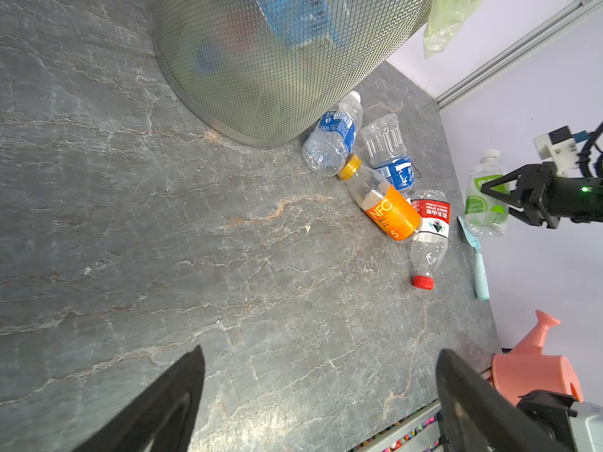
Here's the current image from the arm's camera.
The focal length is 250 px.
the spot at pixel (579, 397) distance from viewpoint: 464 mm
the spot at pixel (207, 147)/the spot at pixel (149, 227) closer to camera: the spot at pixel (149, 227)
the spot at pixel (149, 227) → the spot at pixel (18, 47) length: 173 mm
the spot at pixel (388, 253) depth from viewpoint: 437 mm
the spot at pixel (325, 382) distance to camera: 303 mm
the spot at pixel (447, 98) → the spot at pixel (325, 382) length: 887 mm
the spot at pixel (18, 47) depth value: 224 mm
